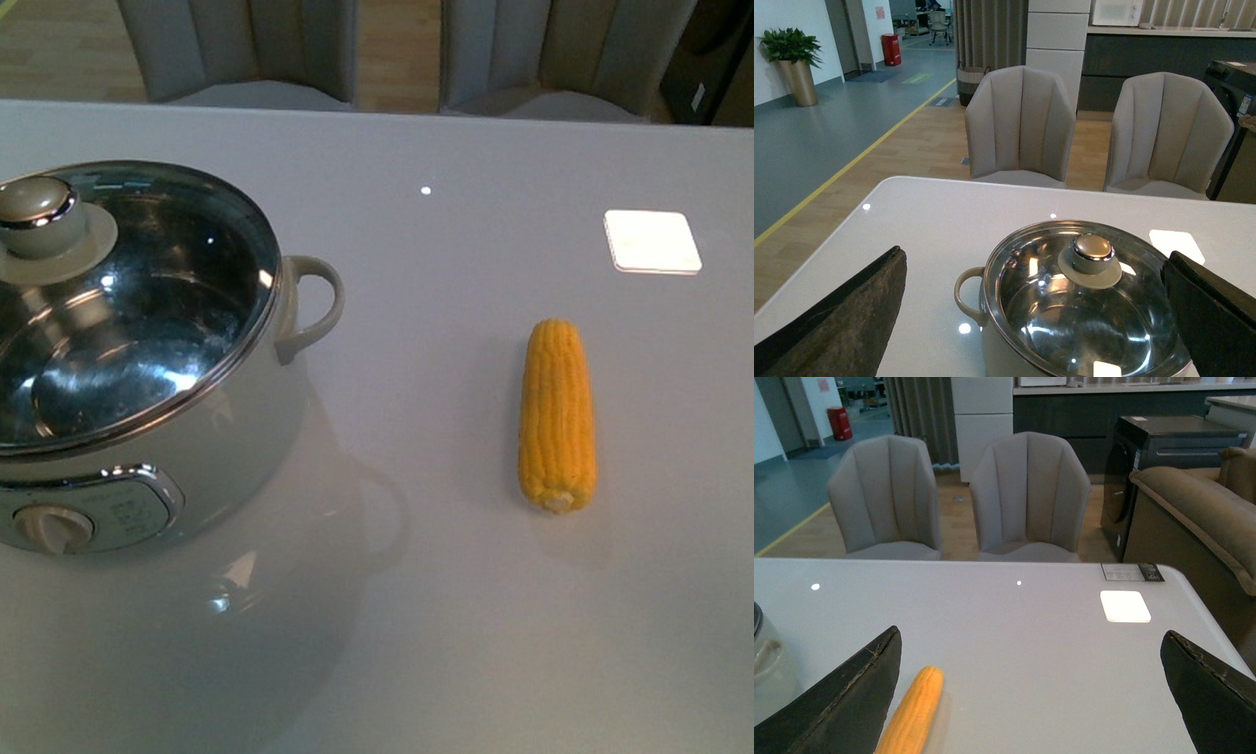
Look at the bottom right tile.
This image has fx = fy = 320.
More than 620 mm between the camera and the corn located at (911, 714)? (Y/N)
N.
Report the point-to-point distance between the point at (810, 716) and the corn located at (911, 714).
367 mm.
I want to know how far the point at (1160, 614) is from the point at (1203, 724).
630 mm.
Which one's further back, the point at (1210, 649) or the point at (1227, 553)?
The point at (1227, 553).
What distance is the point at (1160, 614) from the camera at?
647 mm.
